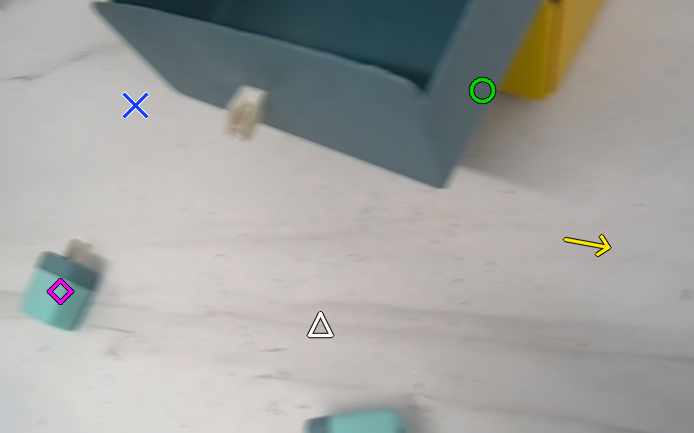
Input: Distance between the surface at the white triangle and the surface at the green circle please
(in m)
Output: 0.150m
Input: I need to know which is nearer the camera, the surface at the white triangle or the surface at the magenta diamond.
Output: The surface at the white triangle
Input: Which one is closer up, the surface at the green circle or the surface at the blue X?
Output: The surface at the green circle
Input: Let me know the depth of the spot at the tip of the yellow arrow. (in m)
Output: 0.261m
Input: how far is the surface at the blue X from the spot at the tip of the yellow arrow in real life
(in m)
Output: 0.373m
